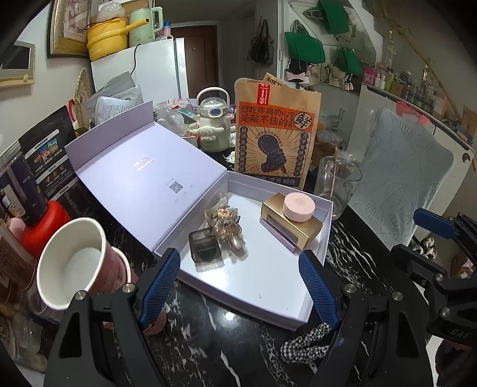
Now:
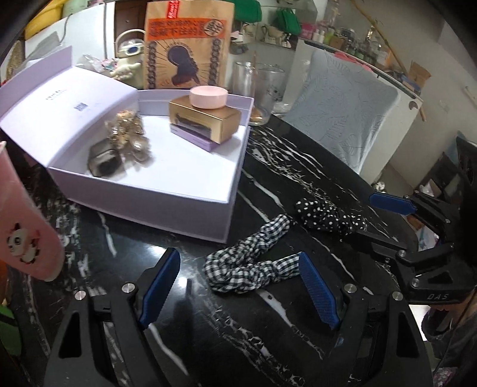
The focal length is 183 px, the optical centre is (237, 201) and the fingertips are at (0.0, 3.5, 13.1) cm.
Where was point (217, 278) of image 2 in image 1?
[289, 357]
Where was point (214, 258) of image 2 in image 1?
[289, 345]
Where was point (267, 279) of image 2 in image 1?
[316, 357]
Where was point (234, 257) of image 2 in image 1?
[300, 344]
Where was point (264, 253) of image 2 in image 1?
[318, 341]
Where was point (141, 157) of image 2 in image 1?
[237, 251]
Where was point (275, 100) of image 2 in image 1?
[350, 195]
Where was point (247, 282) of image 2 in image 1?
[304, 359]
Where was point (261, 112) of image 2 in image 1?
[335, 206]
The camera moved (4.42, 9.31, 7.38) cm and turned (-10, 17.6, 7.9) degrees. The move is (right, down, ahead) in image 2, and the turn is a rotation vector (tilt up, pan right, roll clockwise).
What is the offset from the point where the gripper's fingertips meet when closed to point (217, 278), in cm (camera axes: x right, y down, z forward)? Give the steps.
Match in image 1: (289, 357)
Lens distortion: too large to triangulate
Depth ≈ 12.1 cm
Right of the camera ≈ -1.4 cm
Down from the camera ≈ 5.5 cm
Offset = (right, down, depth) − fingertips = (-1.4, 5.5, 12.1) − (0.0, 3.5, 13.1) = (-1.4, 2.0, -1.0) cm
Between the fingers? maybe
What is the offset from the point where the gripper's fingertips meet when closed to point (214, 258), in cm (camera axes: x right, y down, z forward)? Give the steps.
Match in image 1: (289, 345)
Lens distortion: too large to triangulate
Depth ≈ 13.2 cm
Right of the camera ≈ -1.7 cm
Down from the camera ≈ 4.3 cm
Offset = (right, down, depth) − fingertips = (-1.7, 4.3, 13.2) − (0.0, 3.5, 13.1) = (-1.7, 0.8, 0.1) cm
Between the fingers? yes
